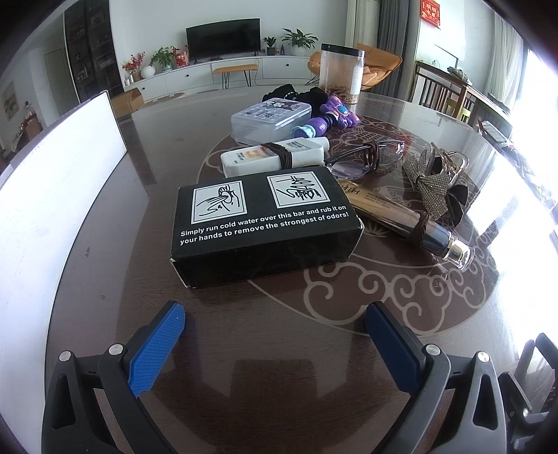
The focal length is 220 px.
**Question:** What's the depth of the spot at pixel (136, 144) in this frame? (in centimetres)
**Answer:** ~30.0cm

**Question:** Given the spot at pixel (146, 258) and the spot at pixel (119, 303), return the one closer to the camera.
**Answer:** The spot at pixel (119, 303)

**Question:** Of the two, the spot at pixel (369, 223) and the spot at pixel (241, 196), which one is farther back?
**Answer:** The spot at pixel (369, 223)

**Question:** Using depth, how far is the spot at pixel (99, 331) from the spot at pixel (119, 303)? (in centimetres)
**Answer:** ~3.3cm

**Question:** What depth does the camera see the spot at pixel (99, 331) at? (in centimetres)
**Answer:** ~12.0cm

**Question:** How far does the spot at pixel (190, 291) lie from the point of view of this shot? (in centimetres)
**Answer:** ~14.7cm

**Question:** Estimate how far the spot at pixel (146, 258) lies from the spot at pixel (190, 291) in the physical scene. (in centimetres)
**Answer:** ~5.5cm

